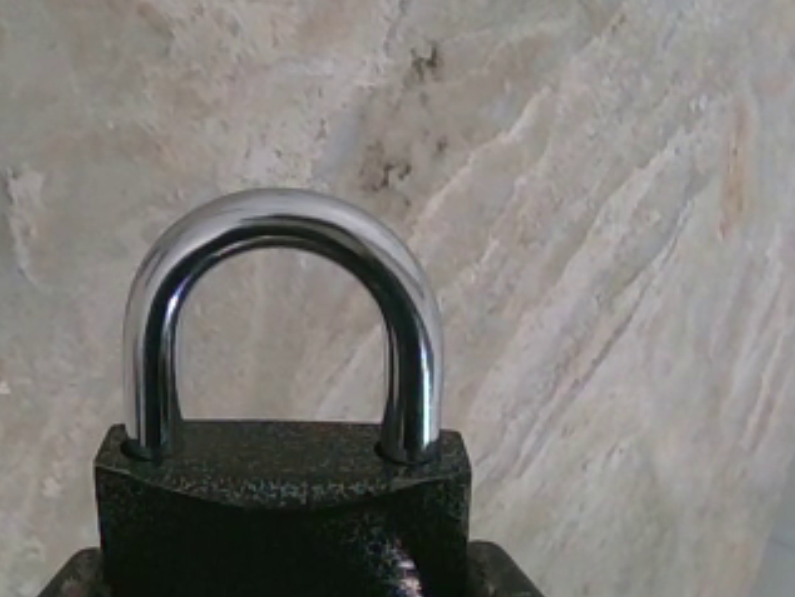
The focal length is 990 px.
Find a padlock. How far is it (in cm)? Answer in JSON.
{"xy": [284, 558], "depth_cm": 8.6}
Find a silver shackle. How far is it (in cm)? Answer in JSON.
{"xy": [274, 219], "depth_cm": 8.9}
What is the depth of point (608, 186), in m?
0.349
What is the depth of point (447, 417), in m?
0.320
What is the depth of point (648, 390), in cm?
40.6
